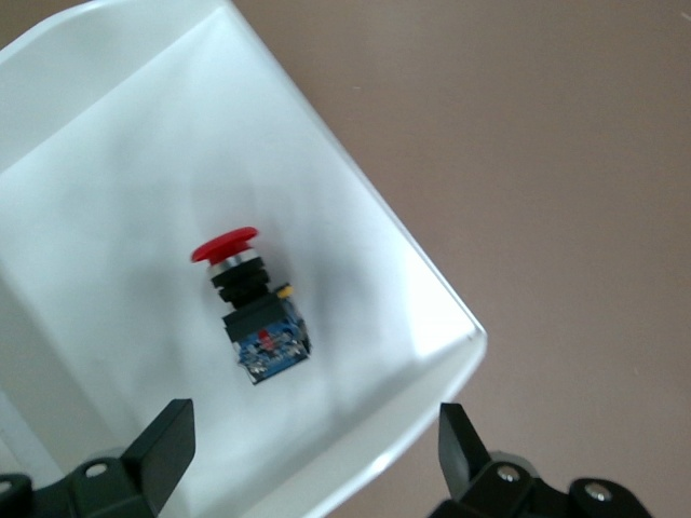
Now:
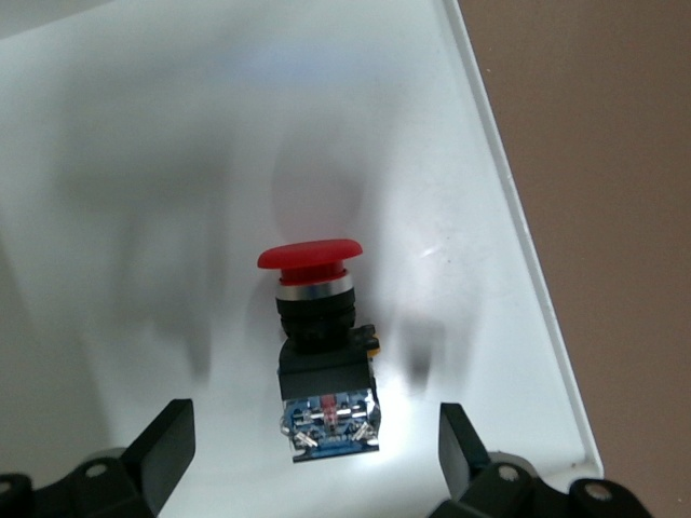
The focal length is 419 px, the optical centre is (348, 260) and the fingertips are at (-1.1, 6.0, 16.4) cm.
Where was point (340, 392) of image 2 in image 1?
[268, 325]
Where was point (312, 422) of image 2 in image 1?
[256, 352]
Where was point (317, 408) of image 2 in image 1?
[257, 341]
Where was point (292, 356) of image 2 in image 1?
[230, 313]
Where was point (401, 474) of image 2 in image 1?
[336, 370]
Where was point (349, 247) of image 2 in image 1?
[248, 231]
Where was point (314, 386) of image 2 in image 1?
[250, 327]
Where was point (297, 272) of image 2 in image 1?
[216, 256]
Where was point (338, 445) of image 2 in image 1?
[279, 363]
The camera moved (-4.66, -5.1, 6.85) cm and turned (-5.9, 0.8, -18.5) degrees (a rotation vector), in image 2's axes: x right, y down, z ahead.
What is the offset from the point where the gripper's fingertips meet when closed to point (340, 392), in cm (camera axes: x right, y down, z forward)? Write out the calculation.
Match in image 1: (268, 325)
Lens distortion: small
Without the rotation = (268, 325) rotated by (5.9, -0.8, 18.5) degrees = (253, 253)
Disparity in y = 253 - 392 = -139 px
Pixels from centre = 253 - 260 = -7 px
Depth = (focal length * move down - pixels from centre * move ahead) / disparity = (419 * (-5.1) - (-7) * 6.85) / (-139) = (-2136.9 - (-47.95)) / (-139) = -2088.95 / (-139) = 15.0 cm
Right of the camera = (x - centre x) * depth / focal length = (340 - 348) * 15.0 / 419 = -0.3 cm
Down from the camera = (y - centre y) * depth / focal length = (392 - 260) * 15.0 / 419 = 4.7 cm
From the fingertips = (right, down, depth) - fingertips = (-0.3, 4.7, 15.0) - (-1.1, 6.0, 16.4) = (0.8, -1.3, -1.4) cm
Would closing now pinch that exact spot? maybe
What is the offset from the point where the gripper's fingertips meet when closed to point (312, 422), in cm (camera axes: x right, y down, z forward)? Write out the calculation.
Match in image 1: (256, 352)
Lens distortion: small
Without the rotation = (256, 352) rotated by (5.9, -0.8, 18.5) degrees = (234, 274)
Disparity in y = 274 - 422 = -148 px
Pixels from centre = 274 - 260 = 14 px
Depth = (focal length * move down - pixels from centre * move ahead) / disparity = (419 * (-5.1) - 14 * 6.85) / (-148) = (-2136.9 - 95.9) / (-148) = -2232.8 / (-148) = 15.1 cm
Right of the camera = (x - centre x) * depth / focal length = (312 - 348) * 15.1 / 419 = -1.3 cm
Down from the camera = (y - centre y) * depth / focal length = (422 - 260) * 15.1 / 419 = 5.8 cm
From the fingertips = (right, down, depth) - fingertips = (-1.3, 5.8, 15.1) - (-1.1, 6.0, 16.4) = (-0.2, -0.2, -1.3) cm
Would closing now pinch that exact spot? yes
